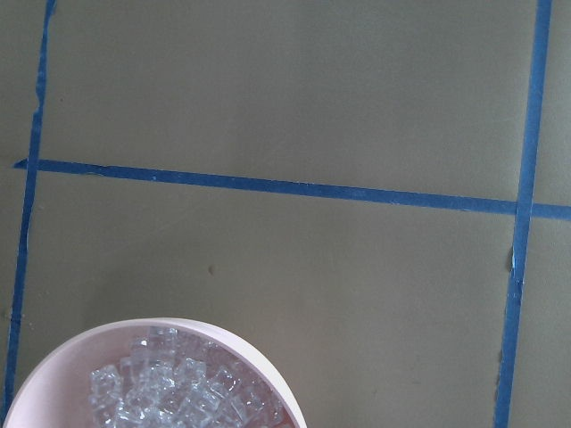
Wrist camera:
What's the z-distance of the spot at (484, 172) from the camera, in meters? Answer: It's roughly 0.311 m from the lens.
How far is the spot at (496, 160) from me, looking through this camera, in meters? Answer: Depth: 0.310 m.
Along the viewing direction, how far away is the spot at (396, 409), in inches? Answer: Looks like 12.5 in.
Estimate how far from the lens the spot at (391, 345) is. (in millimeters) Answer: It's 318 mm away.
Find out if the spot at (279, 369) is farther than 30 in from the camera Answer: no
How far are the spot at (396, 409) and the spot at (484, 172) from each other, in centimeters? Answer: I get 19.3 cm.
